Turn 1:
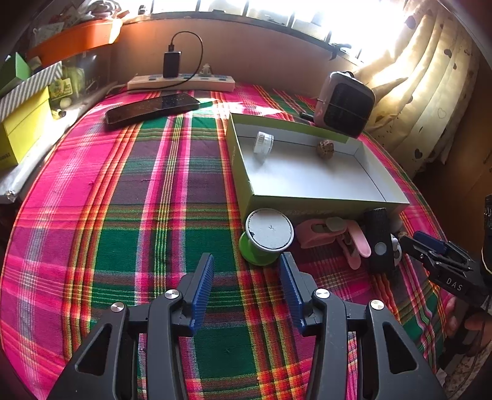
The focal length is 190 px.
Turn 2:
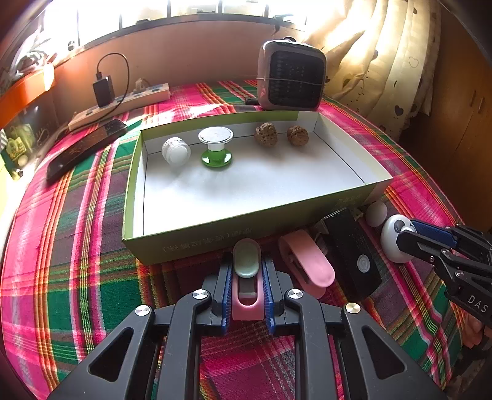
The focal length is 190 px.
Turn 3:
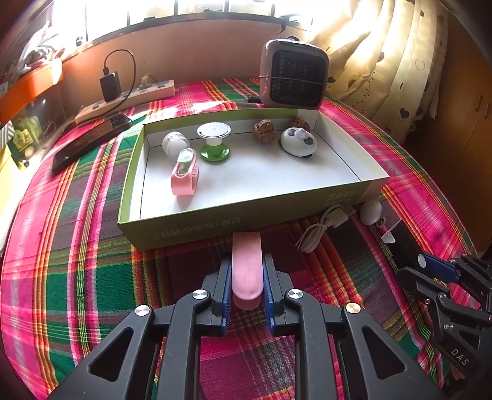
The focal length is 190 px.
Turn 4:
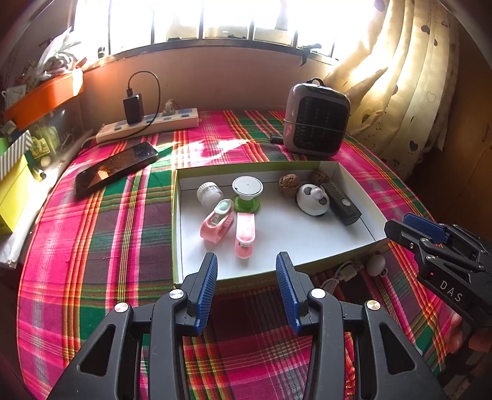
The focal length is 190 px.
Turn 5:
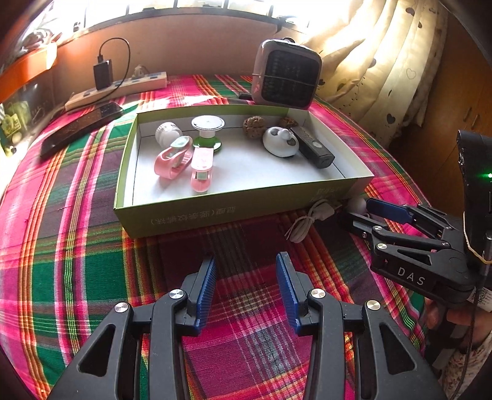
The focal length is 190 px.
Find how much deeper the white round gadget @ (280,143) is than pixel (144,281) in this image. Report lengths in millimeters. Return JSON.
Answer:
{"value_mm": 97}
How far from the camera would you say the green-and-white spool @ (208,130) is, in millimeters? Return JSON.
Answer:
{"value_mm": 170}
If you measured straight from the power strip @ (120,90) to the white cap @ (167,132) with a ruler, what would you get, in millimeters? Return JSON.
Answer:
{"value_mm": 276}
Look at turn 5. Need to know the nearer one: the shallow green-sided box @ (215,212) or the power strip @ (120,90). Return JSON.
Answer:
{"value": "shallow green-sided box"}
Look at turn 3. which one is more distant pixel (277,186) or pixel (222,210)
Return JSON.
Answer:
{"value": "pixel (277,186)"}
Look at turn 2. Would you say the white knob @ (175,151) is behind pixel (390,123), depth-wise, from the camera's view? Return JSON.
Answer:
{"value": false}
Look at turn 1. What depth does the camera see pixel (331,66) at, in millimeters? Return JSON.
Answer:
{"value_mm": 452}
